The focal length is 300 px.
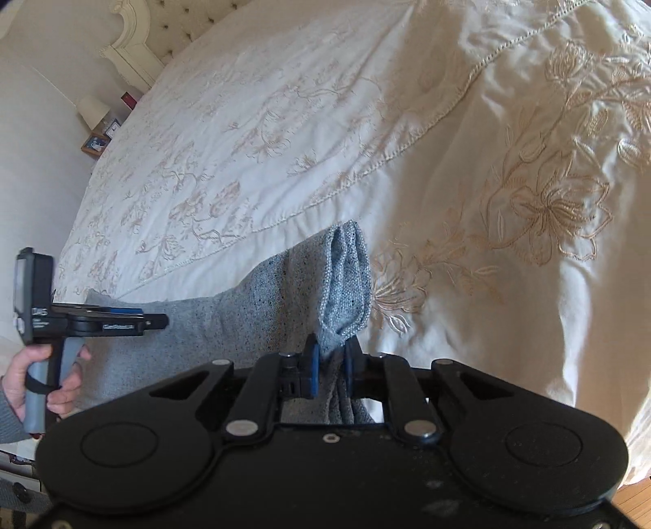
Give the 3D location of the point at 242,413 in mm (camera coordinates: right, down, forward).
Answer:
(-21, 33, 62)

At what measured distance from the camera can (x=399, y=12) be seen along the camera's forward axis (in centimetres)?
41.3

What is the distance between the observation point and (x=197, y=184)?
0.457 meters

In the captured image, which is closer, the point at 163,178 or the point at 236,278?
the point at 236,278

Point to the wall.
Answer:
(37,134)

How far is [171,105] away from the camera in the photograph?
86.2 cm

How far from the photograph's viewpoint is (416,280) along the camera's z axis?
0.684 feet

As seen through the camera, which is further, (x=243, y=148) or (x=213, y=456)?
(x=243, y=148)

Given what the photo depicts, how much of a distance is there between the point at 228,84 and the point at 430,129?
2.200 feet

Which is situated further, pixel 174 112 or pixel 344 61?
pixel 174 112

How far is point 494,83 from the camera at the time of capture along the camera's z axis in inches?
6.53

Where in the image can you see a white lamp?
(92, 109)

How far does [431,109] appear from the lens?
9.56 inches

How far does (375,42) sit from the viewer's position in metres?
0.392

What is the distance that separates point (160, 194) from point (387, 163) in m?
0.456

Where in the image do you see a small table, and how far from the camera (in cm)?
[96, 145], 152.6 cm

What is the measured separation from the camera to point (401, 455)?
0.050 meters

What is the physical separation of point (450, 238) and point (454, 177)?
0.152ft

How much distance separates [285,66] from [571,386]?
0.687 meters

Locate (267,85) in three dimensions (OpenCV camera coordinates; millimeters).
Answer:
(-134, -372, 523)

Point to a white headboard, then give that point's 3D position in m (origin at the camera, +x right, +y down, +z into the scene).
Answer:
(134, 53), at (-1.239, -1.346, 1.218)

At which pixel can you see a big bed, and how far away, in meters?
[285, 134], 0.412 meters
